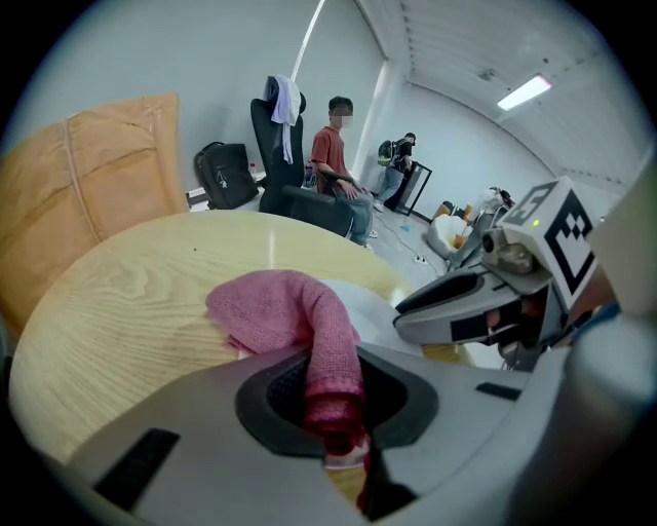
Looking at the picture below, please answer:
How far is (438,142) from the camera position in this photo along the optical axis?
213.0 centimetres

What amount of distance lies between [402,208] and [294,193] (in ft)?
9.247

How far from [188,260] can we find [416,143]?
12.211 ft

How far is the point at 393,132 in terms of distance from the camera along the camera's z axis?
2.383 m

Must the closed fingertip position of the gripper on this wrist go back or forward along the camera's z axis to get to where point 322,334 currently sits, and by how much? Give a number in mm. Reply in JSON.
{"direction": "back", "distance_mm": 24}

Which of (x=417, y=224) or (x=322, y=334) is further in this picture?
(x=417, y=224)

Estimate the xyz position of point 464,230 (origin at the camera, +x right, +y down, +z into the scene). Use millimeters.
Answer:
(2153, -532, 1972)

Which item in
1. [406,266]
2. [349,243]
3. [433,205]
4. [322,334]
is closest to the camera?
[322,334]

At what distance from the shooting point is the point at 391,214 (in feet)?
8.665

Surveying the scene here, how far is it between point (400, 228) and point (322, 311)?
8.245 feet

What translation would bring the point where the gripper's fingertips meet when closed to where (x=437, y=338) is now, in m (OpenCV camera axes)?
(0.080, 0.008, -0.007)

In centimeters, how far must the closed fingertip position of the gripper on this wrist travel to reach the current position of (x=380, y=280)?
12.3

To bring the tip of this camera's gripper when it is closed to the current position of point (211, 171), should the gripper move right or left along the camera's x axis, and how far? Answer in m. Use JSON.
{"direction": "left", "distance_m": 0.670}

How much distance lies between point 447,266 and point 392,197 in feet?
5.434

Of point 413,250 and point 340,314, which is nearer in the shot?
point 340,314

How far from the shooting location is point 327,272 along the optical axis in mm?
197

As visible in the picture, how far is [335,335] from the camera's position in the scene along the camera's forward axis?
3.32 inches

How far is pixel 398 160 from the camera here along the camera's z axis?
184.4cm

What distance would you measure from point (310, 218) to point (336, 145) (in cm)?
83.3

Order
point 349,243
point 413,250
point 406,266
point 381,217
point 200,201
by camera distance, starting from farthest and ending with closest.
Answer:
1. point 381,217
2. point 413,250
3. point 406,266
4. point 200,201
5. point 349,243

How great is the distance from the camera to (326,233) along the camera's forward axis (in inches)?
10.45

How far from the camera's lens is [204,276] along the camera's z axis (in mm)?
139

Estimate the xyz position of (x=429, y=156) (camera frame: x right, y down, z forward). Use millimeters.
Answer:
(1965, -2113, 2355)

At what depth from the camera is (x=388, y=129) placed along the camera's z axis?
7.643ft

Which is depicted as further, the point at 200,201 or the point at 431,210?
the point at 431,210

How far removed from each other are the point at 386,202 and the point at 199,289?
3.254 m

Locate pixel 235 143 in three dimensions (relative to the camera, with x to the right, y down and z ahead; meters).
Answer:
(-0.631, -0.810, 0.781)
